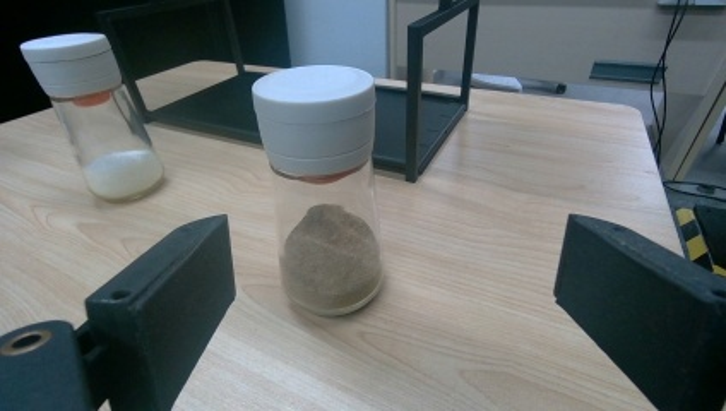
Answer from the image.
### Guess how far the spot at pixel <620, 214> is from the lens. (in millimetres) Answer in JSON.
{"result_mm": 322}

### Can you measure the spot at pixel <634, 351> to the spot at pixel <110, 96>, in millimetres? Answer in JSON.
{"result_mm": 389}

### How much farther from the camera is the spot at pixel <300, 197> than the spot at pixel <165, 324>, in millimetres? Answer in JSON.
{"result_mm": 126}

